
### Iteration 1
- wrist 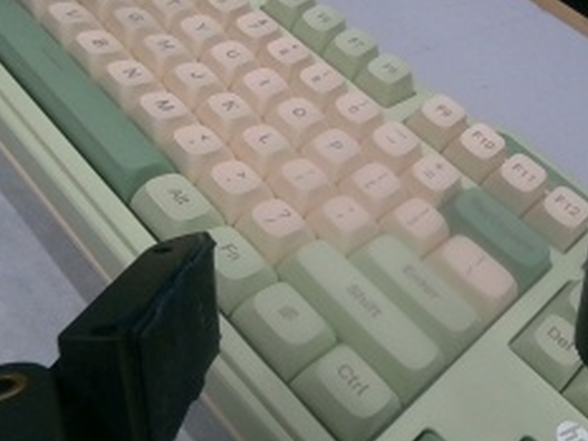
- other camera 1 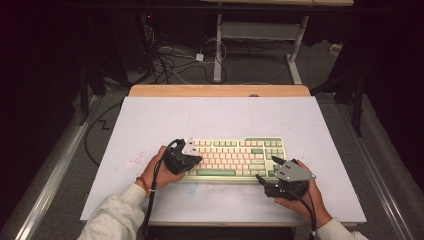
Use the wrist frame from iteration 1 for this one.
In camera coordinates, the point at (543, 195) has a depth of 7.3 in.

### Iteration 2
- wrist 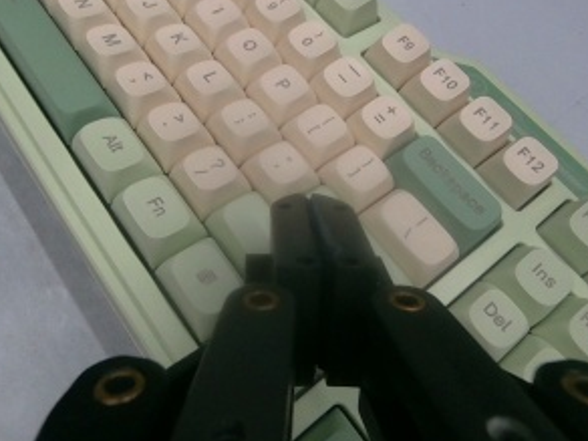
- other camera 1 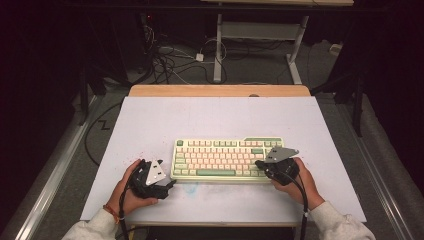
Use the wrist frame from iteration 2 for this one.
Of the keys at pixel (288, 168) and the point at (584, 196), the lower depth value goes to the keys at pixel (288, 168).
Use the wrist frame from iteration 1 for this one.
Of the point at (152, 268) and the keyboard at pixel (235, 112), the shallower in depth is the point at (152, 268).
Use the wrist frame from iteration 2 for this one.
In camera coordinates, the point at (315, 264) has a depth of 3.1 in.
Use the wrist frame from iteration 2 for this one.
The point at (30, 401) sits 4.4 in from the camera.
